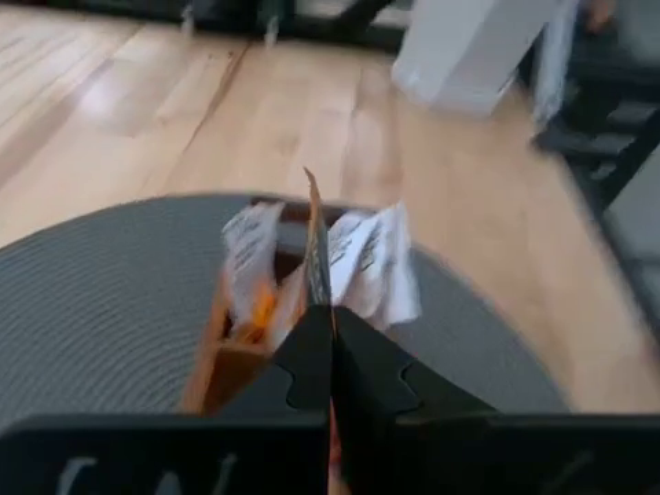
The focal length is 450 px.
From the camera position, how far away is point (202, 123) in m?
0.401

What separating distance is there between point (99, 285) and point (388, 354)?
9.01 inches

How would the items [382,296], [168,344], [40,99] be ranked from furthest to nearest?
[40,99] > [168,344] > [382,296]

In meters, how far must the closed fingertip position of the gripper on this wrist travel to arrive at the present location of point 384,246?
0.092

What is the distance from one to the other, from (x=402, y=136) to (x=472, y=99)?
9.8 cm

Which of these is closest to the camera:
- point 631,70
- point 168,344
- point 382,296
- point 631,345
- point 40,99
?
point 382,296

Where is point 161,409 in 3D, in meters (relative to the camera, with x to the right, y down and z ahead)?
(-0.082, 0.078, 0.208)

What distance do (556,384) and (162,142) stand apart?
1.098ft

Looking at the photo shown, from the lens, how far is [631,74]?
0.574 metres

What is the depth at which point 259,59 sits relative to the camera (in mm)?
517

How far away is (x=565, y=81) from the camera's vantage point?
0.572m

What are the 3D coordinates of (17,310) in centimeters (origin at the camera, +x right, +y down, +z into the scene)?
(-17.6, 3.5, 23.3)

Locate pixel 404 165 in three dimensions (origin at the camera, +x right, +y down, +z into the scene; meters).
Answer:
(0.064, -0.071, 0.392)

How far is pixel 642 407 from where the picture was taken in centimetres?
25.3

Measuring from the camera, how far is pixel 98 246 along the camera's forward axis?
275 mm

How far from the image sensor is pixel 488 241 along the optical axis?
33.5 cm

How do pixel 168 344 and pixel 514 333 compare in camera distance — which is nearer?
pixel 168 344

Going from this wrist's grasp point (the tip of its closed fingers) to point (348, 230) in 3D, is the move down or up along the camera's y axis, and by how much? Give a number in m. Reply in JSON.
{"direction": "up", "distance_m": 0.028}

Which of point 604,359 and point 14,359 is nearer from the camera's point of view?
point 14,359

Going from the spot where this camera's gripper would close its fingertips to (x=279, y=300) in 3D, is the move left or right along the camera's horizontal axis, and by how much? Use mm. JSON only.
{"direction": "left", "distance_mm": 23}

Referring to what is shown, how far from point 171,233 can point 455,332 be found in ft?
0.629

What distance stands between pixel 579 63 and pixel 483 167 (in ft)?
0.899

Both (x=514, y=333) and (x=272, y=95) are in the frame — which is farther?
(x=272, y=95)

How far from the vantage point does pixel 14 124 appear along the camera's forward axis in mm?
362

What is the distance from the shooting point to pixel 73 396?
0.205m

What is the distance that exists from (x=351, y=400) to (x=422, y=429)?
29mm

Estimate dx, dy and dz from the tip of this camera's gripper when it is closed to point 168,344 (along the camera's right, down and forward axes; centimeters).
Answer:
(-8.7, 3.2, 12.3)
